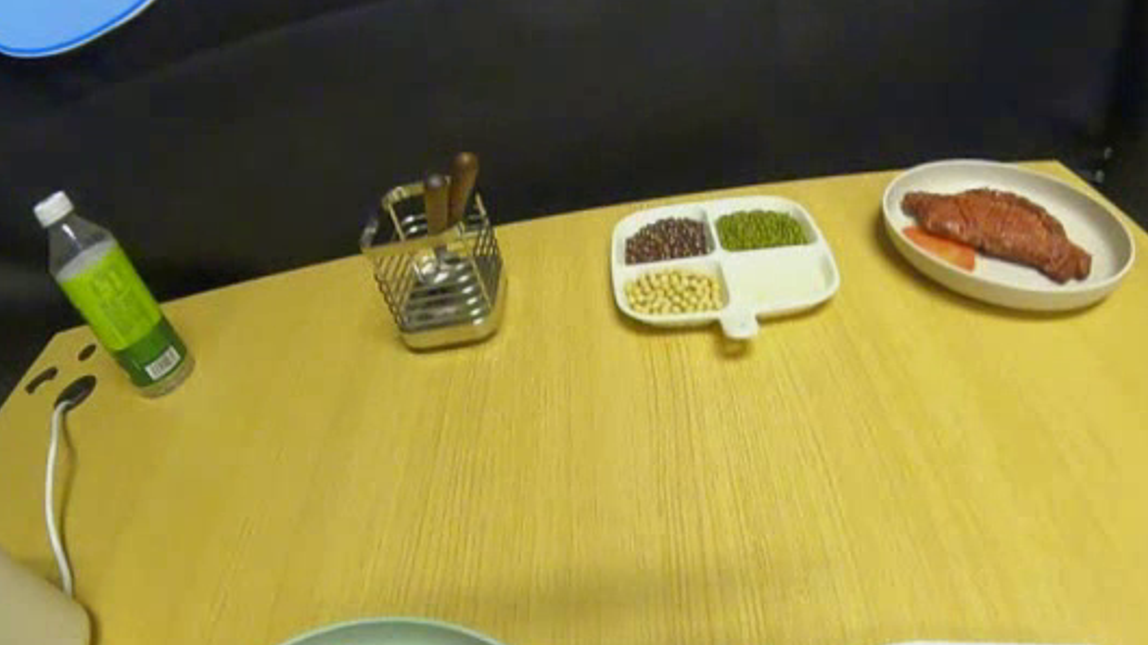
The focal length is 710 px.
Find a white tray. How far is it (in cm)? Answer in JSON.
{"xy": [777, 276], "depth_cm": 45.7}
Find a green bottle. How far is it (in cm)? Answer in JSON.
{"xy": [92, 272], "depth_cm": 48.2}
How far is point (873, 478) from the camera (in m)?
0.33
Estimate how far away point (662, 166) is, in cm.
64.1
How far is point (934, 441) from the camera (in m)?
0.34
